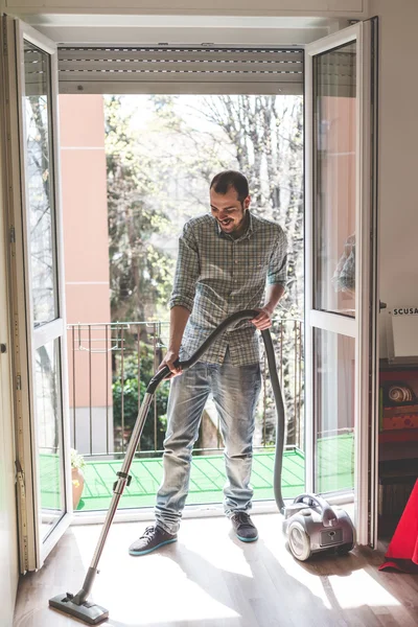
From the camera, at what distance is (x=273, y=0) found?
296 cm

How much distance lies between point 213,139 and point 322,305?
5244 mm

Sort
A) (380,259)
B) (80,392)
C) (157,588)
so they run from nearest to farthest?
1. (157,588)
2. (380,259)
3. (80,392)

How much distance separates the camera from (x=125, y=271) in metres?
8.95

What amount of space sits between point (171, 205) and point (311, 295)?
18.3 feet

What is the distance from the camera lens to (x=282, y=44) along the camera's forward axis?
3.35 m

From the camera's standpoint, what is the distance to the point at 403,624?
2455mm

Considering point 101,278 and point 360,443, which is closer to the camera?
point 360,443

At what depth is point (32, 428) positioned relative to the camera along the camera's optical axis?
2.89 metres

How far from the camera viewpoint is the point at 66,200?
840 centimetres

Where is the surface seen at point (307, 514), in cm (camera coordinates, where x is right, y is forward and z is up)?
(41, 302, -83)

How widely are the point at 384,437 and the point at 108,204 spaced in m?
6.19

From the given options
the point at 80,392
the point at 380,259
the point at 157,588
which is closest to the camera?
the point at 157,588

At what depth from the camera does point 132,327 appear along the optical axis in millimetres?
8992

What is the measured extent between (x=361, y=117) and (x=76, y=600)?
2126 mm

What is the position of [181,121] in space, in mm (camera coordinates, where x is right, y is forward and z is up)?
(-317, 8336, 2198)

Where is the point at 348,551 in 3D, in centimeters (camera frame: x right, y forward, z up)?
(59, 306, -100)

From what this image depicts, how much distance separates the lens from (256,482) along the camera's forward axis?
4348 millimetres

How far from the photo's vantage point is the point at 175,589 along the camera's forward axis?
276cm

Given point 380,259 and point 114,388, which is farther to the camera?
point 114,388

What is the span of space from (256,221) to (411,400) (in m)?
1.09

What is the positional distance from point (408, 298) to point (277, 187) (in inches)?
184

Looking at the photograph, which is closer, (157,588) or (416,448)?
(157,588)
